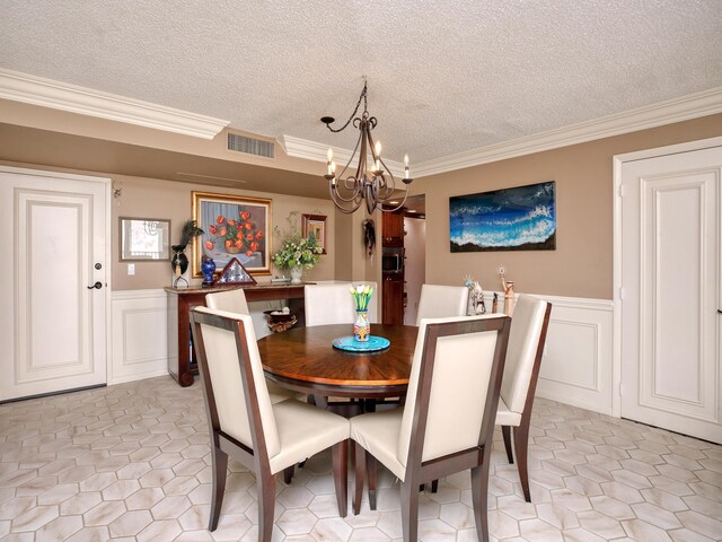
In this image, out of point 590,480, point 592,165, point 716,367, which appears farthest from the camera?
point 592,165

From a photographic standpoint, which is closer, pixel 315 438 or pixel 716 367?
pixel 315 438

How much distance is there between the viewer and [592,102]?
286 centimetres

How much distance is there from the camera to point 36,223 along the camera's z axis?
3504 mm

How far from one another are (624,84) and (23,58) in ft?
12.0

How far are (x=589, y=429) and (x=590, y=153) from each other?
2.21m

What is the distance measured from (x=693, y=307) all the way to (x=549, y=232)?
1169 millimetres

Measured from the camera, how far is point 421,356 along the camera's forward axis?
1405 millimetres

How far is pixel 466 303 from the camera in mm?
2928

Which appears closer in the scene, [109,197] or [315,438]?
[315,438]

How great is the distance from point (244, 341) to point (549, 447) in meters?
2.22

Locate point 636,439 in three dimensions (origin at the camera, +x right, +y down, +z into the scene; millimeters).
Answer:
(1929, 1179, 2754)

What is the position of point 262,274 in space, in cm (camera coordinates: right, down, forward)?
(-119, 5, 476)

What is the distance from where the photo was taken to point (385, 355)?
2.05 m

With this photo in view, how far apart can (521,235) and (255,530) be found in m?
3.19

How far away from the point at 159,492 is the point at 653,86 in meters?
3.86

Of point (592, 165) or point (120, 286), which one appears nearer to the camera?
point (592, 165)

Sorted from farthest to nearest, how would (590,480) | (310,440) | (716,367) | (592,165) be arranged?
1. (592,165)
2. (716,367)
3. (590,480)
4. (310,440)

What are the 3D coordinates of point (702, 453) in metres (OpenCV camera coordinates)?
(2.22, 1.18, 2.56)

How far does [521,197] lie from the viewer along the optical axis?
3742 millimetres

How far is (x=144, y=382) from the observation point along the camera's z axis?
12.9 feet

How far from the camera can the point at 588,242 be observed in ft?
10.9

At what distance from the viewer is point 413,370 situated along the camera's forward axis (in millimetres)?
1463
